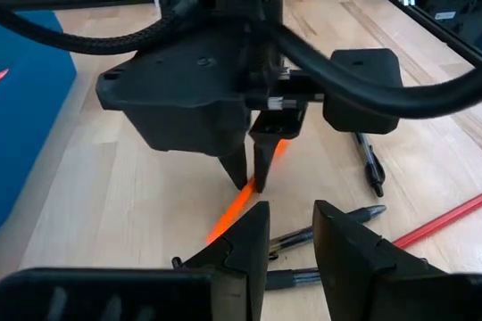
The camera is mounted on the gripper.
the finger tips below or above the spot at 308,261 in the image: above
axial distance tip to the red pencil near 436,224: 8.3 cm
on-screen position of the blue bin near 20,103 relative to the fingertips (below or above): above
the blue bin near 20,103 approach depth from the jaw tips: 13.8 cm
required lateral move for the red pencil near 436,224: right
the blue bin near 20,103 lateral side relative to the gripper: left
